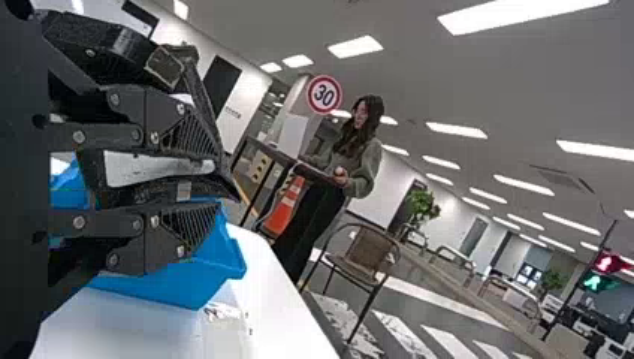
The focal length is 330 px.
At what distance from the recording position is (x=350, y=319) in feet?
8.612

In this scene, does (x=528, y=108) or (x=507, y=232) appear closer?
(x=528, y=108)

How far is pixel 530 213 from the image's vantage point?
246.48 inches

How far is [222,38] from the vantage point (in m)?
6.238

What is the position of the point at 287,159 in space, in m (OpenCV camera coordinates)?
(-0.192, -0.108, 1.858)

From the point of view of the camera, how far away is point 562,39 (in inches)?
99.11

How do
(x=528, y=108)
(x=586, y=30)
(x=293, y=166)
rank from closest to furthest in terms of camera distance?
(x=293, y=166), (x=586, y=30), (x=528, y=108)

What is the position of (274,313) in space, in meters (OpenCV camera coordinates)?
(-0.073, 0.210, 0.502)

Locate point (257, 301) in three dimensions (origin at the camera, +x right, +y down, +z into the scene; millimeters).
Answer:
(-100, 194, 509)

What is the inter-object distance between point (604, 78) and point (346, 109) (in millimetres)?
4391

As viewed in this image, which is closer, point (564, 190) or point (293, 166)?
point (293, 166)

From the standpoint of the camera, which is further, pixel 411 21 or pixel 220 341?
pixel 411 21

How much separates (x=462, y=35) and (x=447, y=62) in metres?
0.516

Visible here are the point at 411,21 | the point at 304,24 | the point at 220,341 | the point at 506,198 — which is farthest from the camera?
the point at 506,198

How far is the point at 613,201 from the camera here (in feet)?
14.385

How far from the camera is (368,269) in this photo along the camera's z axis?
8.635ft

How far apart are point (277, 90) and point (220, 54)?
1324mm

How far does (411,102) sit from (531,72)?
197.2 centimetres

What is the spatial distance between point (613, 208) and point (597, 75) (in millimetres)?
2995

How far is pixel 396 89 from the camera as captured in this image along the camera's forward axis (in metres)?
4.709

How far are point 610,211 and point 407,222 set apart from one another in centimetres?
323.2

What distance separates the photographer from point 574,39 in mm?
2461

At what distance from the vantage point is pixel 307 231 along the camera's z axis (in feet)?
6.256
